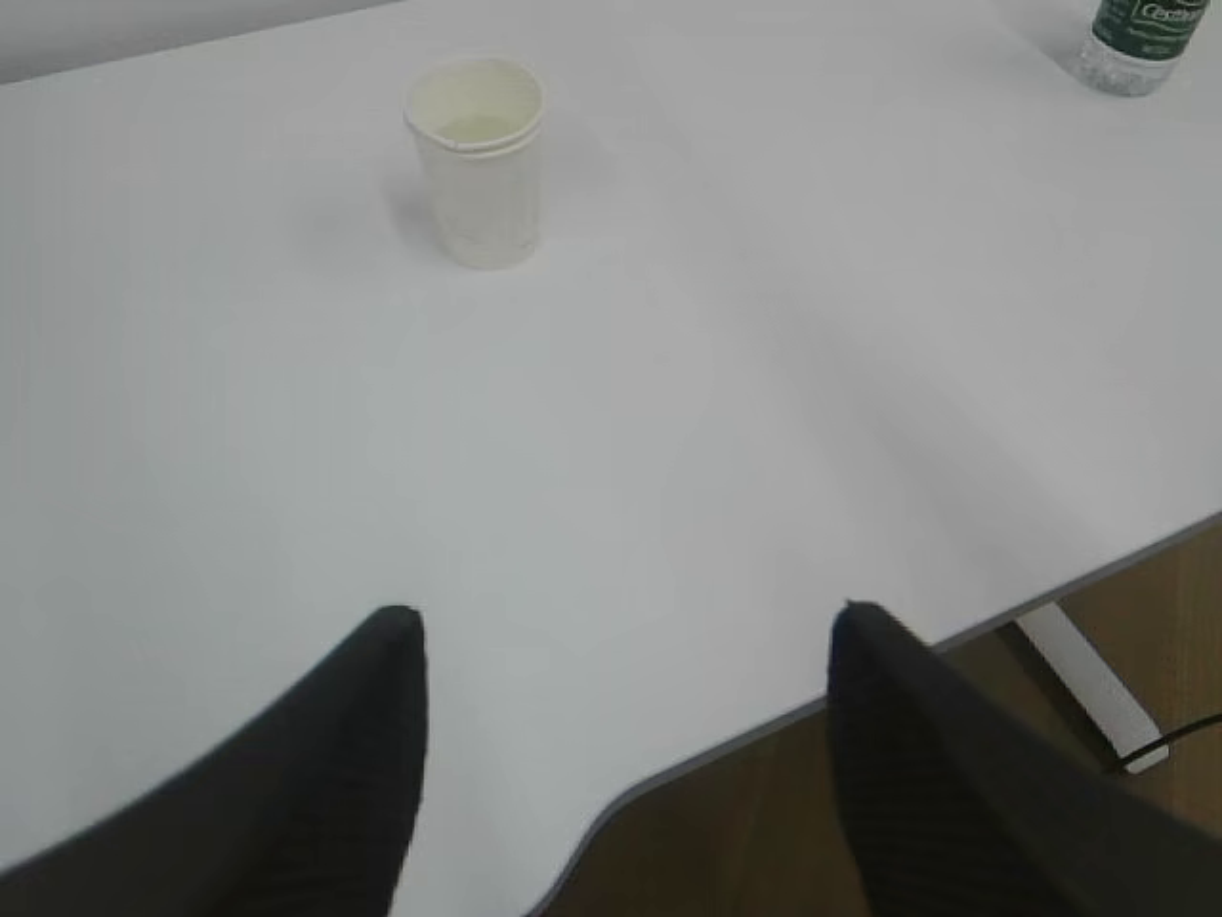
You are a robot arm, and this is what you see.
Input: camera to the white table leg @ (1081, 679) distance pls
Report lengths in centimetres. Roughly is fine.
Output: 113 cm
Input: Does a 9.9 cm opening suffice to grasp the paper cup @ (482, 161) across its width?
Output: Yes
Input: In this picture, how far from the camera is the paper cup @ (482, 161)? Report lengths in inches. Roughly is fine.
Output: 17 in
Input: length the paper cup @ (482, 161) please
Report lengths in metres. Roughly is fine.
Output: 0.10 m
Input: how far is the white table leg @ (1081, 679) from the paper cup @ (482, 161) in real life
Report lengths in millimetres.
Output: 1021 mm
